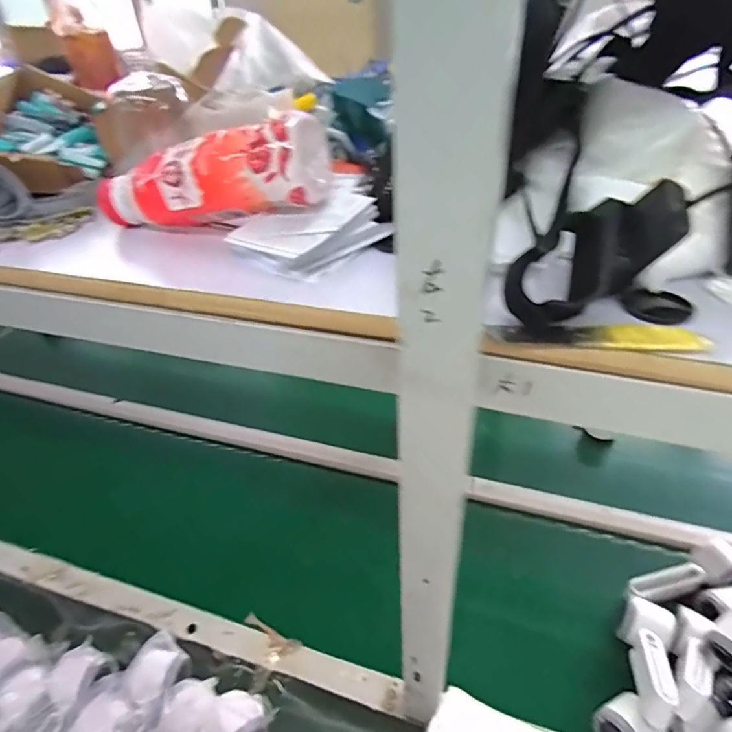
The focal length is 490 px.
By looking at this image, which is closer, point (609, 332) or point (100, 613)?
point (609, 332)

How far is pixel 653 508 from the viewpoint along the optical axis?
0.90 metres

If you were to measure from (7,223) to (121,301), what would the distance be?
7.76 inches

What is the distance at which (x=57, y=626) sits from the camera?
27.29 inches

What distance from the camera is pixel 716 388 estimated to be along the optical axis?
253 mm

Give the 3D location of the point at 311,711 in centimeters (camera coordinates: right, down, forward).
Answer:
(-6.7, 42.2, 60.2)

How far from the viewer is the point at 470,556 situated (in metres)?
0.77

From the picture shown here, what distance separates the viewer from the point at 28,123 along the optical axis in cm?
53.4

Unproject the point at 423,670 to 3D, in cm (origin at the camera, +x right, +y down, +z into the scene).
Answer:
(5.8, 30.8, 50.0)

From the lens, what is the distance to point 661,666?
55.5cm

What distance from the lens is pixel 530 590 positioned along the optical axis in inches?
28.20

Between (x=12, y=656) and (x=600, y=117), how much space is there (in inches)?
33.87

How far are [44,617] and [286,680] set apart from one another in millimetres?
372

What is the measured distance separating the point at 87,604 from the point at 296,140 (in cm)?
73.9

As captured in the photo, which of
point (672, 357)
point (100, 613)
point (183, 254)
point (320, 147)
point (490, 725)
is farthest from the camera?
point (100, 613)

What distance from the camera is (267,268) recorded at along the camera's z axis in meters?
0.35

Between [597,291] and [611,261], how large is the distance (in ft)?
0.06

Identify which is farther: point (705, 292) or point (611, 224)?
point (705, 292)

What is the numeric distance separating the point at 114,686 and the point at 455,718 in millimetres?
401

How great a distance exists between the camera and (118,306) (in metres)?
0.36

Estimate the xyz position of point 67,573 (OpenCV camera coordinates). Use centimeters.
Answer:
(-46.1, 32.1, 76.2)

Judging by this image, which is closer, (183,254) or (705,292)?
(705,292)

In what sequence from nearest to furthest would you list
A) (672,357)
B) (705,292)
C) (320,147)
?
1. (672,357)
2. (705,292)
3. (320,147)
